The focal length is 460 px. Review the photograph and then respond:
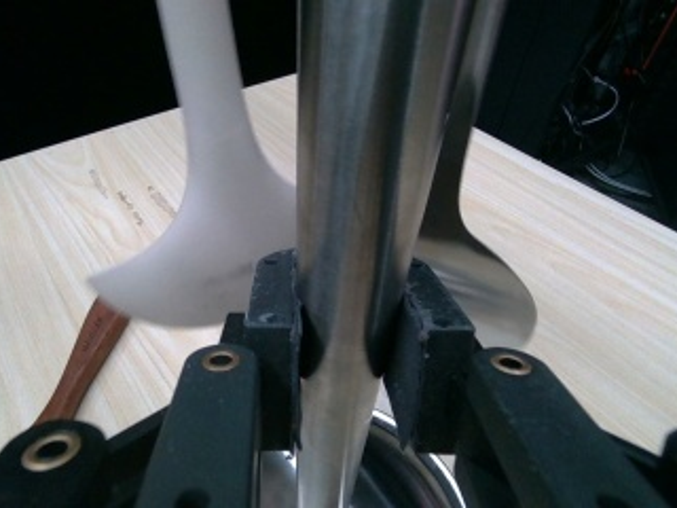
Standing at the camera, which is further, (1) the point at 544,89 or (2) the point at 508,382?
(1) the point at 544,89

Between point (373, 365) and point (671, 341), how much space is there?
303mm

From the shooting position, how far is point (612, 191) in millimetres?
1592

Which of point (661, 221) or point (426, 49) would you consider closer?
point (426, 49)

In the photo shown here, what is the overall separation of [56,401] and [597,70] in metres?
1.649

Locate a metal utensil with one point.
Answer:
(468,263)

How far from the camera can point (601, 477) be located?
0.051 meters

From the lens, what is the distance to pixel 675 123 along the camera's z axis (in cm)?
141.1

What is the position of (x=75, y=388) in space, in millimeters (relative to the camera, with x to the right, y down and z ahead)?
(-141, 72, 233)

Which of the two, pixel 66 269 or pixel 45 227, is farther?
pixel 45 227

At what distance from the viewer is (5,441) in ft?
0.726

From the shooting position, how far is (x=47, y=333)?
268mm

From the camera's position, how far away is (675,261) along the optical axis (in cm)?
36.1

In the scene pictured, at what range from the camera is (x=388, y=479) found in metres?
0.218

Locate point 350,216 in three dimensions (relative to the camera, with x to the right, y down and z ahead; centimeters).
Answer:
(0.1, -0.5, 6.1)

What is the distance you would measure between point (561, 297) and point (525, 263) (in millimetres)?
34

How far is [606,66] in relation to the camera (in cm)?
145.8

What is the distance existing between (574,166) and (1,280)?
1.652 metres
